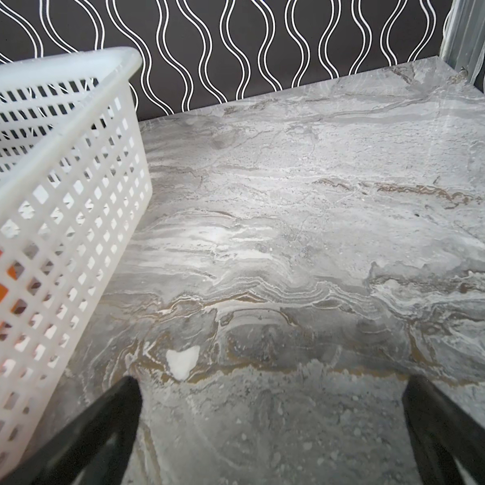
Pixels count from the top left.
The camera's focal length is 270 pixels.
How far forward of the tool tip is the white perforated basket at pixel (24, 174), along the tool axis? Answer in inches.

2.0 in.

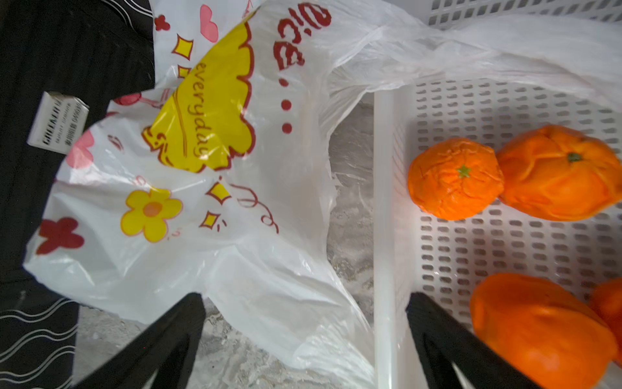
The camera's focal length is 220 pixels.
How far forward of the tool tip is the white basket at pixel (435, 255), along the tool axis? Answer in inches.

4.5 in.

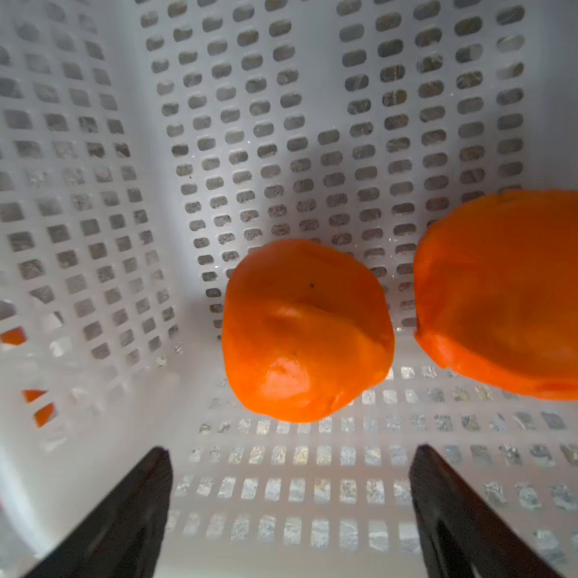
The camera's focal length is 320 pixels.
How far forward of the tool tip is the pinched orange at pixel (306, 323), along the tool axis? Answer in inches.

1.4 in.

